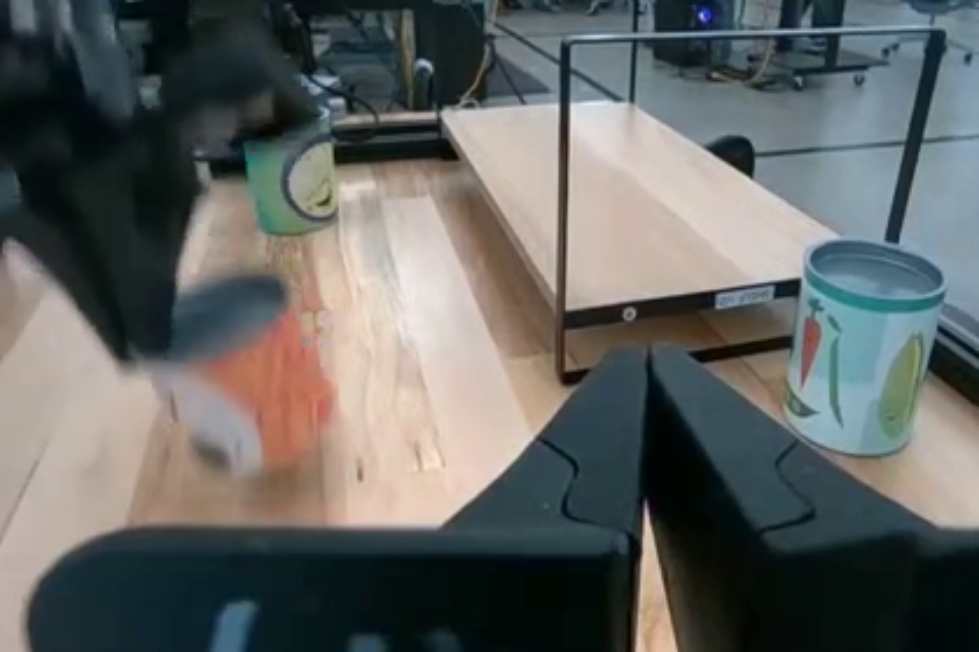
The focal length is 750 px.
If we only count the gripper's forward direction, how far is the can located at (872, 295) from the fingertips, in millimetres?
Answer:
202
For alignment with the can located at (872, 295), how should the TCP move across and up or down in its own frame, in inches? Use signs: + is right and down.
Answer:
[+4.6, +3.0]
